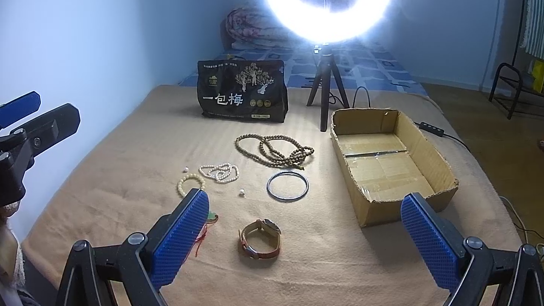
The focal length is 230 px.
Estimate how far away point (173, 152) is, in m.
0.463
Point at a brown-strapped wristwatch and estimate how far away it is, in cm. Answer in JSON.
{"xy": [266, 224], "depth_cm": 30.5}
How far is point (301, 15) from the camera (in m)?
0.490
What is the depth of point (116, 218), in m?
0.290
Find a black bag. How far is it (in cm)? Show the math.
Position in the image: (232, 89)
Endpoints: (242, 119), (243, 60)
Span in pixels = sqrt((243 - 242)**2 + (119 - 60)**2) = 59 px
True span ~ 14.8 cm
Depth = focal length * true span / span in pixels = 230 * 14.8 / 59 = 57.7 cm
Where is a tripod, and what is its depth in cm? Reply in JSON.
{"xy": [327, 65], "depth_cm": 54.2}
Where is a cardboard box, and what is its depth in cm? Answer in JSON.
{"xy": [386, 157], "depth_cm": 45.4}
